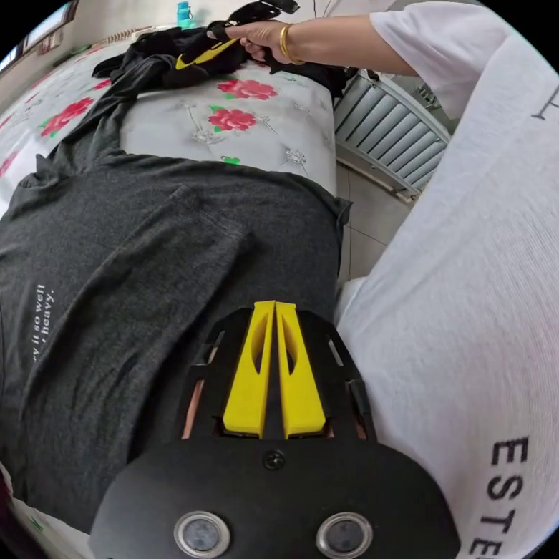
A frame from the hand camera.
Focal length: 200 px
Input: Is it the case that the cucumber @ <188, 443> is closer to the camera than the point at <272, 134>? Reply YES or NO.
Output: There isn't a cucumber in this view.
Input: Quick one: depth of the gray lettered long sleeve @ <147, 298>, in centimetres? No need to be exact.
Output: 16cm
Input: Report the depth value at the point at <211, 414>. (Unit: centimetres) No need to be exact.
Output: 6cm
